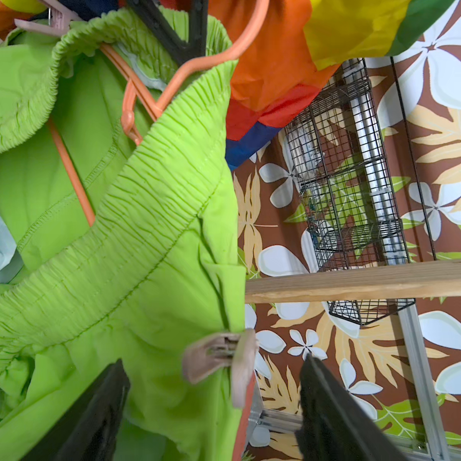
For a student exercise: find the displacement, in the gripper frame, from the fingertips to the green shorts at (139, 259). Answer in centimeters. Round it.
left 4, up 1, forward 7
